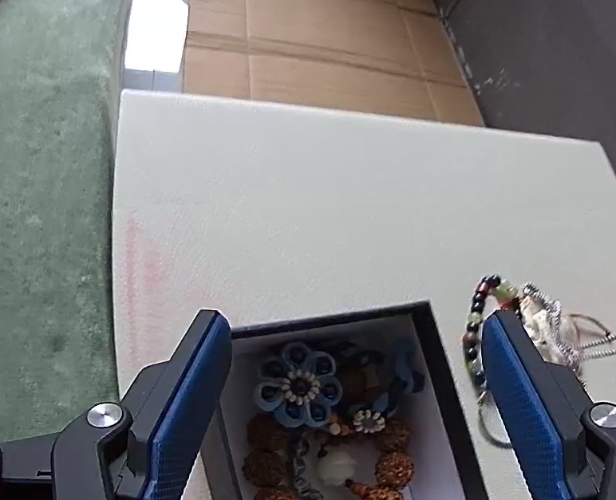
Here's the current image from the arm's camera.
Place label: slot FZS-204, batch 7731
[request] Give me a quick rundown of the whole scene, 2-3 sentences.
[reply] A white tabletop fills most of the view, with an open dark-rimmed box of beaded jewelry near the bottom and a loose pile of beads and chains on the right. Green fabric runs down the left side, and brown cardboard is visible past the far edge of the table. Two gripper fingers with blue pads reach in from the bottom corners.
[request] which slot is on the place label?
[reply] FZS-204
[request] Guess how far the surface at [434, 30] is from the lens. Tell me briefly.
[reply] Approximately 46.0 inches.
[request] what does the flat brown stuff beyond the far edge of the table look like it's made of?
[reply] Cardboard
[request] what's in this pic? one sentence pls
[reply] A gripper with two blue-padded fingers is over a white surface holding an open box of beaded jewelry, with more beaded and chain pieces lying to the right.
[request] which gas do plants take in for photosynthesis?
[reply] Carbon dioxide
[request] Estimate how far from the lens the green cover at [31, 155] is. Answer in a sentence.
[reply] The green cover at [31, 155] sits about 9.2 inches away.
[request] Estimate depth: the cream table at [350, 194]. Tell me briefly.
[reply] 11.7 inches from the camera.
